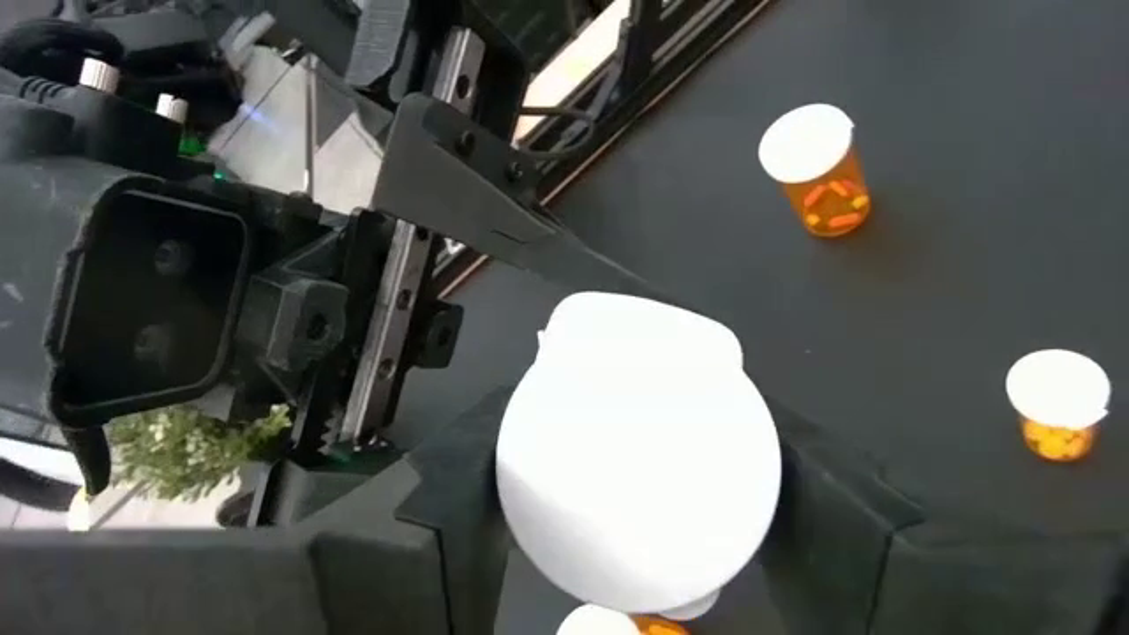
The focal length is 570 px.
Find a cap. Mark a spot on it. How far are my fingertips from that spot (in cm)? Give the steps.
Where the fingertips would meet: pixel (622, 423), depth ≈ 11.0 cm
Cap: pixel (1061, 388), depth ≈ 19.2 cm
Forward = object depth - fingertip depth = 19.2 - 11.0 = 8.2 cm
Right of the fingertips ≈ 15.7 cm
Down from the fingertips ≈ 0.3 cm
Total distance = √(forward² + right² + down²) = √(8.2² + 15.7² + 0.3²) = 17.7 cm
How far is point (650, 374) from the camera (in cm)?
7.9
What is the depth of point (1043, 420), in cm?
19.4
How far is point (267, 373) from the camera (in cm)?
15.0
